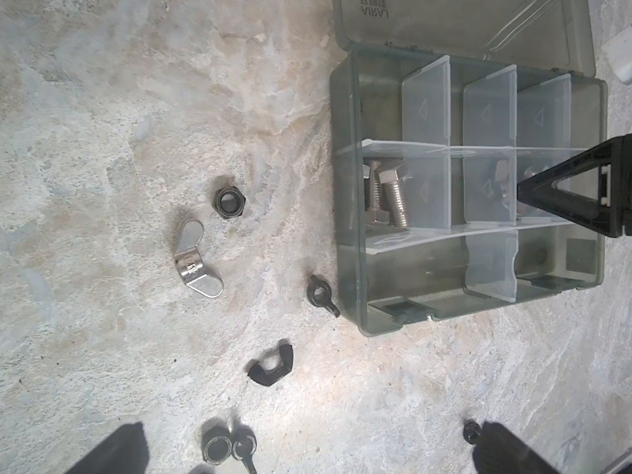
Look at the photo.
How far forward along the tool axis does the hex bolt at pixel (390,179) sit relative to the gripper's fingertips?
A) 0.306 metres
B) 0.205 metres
B
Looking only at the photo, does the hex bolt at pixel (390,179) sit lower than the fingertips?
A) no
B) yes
A
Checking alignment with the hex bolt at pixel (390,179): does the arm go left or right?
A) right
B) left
A
